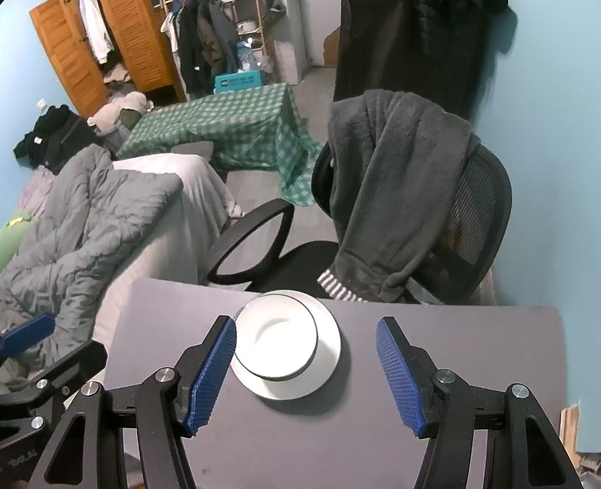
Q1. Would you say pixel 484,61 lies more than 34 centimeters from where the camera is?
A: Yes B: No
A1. A

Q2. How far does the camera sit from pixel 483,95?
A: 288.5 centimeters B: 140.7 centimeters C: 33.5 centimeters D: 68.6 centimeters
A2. D

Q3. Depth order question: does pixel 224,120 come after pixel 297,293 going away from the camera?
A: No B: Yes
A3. B

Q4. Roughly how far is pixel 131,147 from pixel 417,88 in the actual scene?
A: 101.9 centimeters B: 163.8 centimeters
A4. B

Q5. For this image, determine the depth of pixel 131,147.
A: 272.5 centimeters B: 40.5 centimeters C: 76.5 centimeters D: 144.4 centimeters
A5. D

